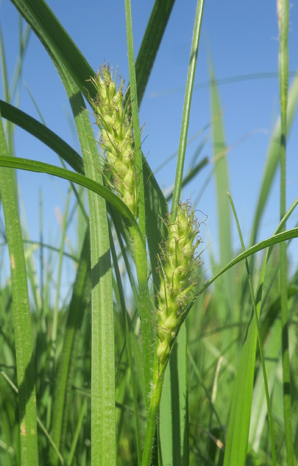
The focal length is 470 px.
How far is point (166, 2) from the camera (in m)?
0.09
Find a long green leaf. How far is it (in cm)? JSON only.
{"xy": [70, 348], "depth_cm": 10.3}
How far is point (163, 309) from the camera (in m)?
0.07
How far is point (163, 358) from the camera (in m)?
0.07
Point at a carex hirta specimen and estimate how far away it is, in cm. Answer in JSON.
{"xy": [175, 275], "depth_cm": 7.4}
